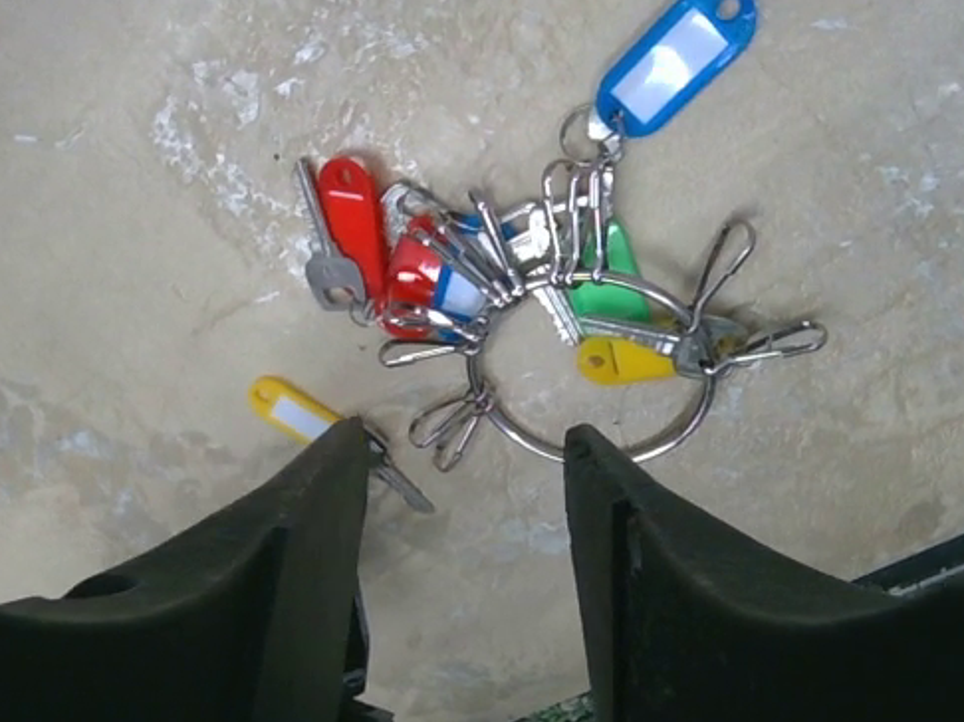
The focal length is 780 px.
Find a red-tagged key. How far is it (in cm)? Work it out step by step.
Pixel: (346, 185)
Endpoints: (336, 157), (383, 298)
Apparent size = sqrt((383 - 336)**2 + (298 - 157)**2) = 149 px
Physical size ~ 4.9 cm
Distance from the camera = focal length * physical size / apparent size = 780 * 4.9 / 149 = 25.7 cm
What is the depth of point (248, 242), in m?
0.273
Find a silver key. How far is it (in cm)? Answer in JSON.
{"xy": [338, 284], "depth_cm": 27.1}
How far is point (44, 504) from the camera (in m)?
0.375
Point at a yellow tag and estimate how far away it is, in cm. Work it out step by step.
Pixel: (609, 361)
Endpoints: (578, 361), (671, 361)
Apparent size = 671 - 578 = 93 px
Physical size ~ 3.1 cm
Distance from the camera = focal length * physical size / apparent size = 780 * 3.1 / 93 = 26.0 cm
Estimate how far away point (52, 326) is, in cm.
31.4
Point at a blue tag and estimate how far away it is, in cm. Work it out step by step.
Pixel: (707, 26)
Endpoints: (649, 29), (705, 85)
Apparent size = sqrt((705 - 649)**2 + (85 - 29)**2) = 79 px
Physical size ~ 2.1 cm
Distance from the camera = focal length * physical size / apparent size = 780 * 2.1 / 79 = 20.7 cm
